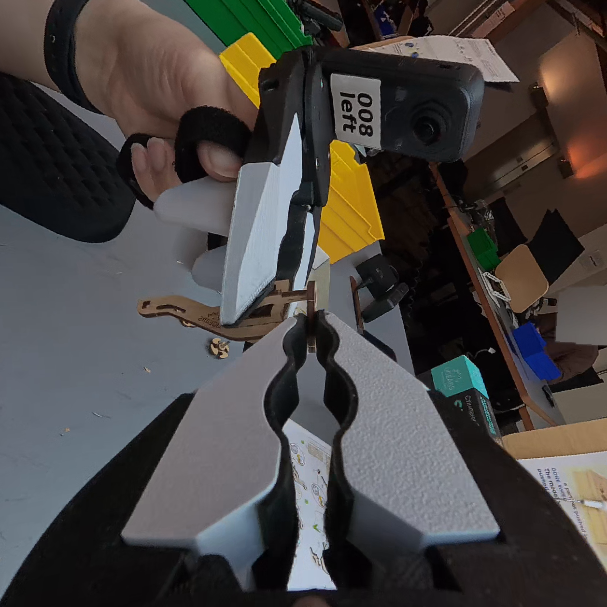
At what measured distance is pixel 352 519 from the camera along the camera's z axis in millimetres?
66

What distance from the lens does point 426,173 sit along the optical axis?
2782 millimetres

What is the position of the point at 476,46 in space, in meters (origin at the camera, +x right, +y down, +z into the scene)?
(0.533, -0.772, 1.276)

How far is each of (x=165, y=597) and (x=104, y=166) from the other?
0.394 metres

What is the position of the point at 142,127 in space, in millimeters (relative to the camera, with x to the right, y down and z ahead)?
(-94, -101, 248)

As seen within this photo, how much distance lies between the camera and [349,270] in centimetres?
73.2

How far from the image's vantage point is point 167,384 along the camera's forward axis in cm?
32.3

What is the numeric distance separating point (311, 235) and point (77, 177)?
23.5cm

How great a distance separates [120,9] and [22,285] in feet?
0.595

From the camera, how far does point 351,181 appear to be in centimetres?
76.2

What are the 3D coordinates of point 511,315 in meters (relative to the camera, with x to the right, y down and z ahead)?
(1.232, 0.082, 2.258)

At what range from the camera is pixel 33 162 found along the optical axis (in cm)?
32.1

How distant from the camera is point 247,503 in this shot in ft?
0.214

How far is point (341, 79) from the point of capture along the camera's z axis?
8.96 inches

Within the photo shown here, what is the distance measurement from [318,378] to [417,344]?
245.0 cm

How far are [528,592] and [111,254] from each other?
37.2 centimetres

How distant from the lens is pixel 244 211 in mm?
151

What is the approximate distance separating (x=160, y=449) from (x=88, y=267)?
0.970ft
